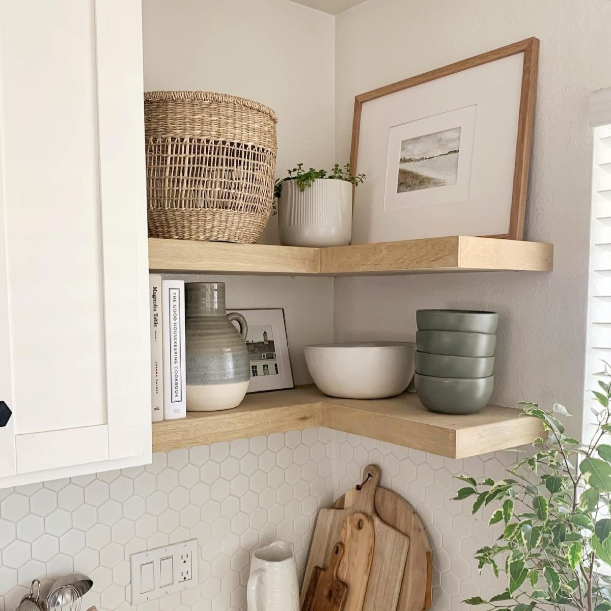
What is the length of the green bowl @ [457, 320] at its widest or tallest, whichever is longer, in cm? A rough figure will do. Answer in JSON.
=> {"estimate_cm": 15}
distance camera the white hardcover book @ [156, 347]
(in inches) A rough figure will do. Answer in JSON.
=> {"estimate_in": 69}
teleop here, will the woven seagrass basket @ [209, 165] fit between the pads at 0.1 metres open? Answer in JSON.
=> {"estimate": false}
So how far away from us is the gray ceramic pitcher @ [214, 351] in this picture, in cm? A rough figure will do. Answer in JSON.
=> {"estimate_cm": 183}
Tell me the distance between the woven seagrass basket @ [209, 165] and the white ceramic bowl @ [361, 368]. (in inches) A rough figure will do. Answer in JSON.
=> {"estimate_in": 20}
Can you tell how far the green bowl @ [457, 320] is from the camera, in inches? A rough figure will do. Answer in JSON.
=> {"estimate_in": 71}
